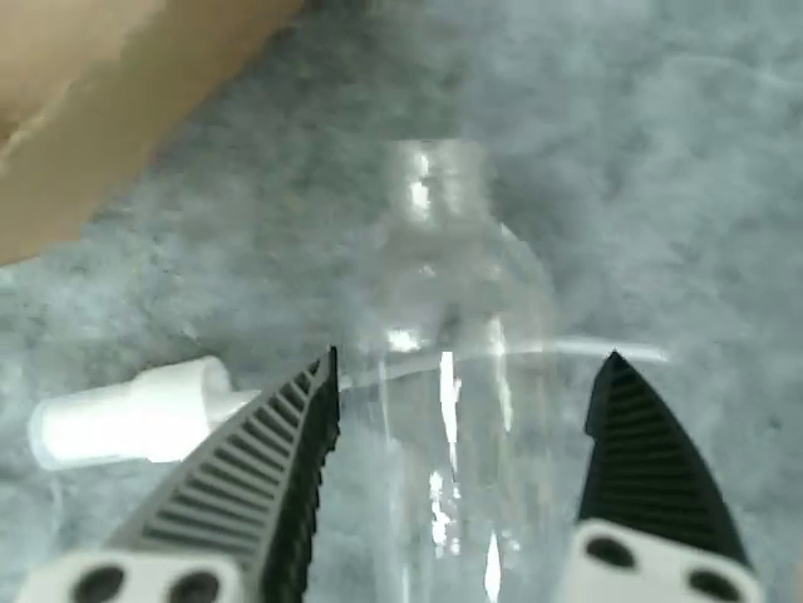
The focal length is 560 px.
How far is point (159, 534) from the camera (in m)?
0.081
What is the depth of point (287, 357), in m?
0.142
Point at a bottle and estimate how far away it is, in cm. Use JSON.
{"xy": [453, 298], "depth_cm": 14.0}
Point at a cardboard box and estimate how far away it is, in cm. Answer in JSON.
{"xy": [102, 76], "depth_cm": 8.4}
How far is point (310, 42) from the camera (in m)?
0.130
